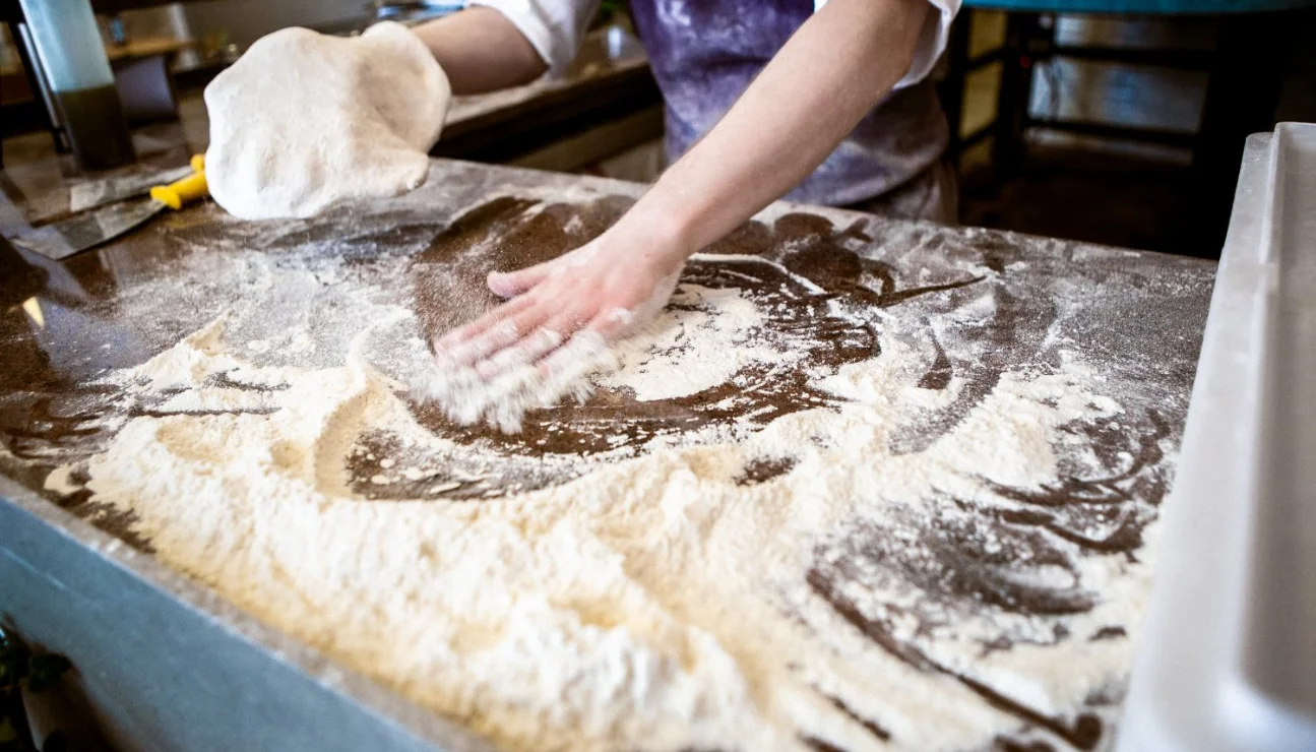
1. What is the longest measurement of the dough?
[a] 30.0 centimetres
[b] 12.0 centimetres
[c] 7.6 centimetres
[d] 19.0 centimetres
[d] 19.0 centimetres
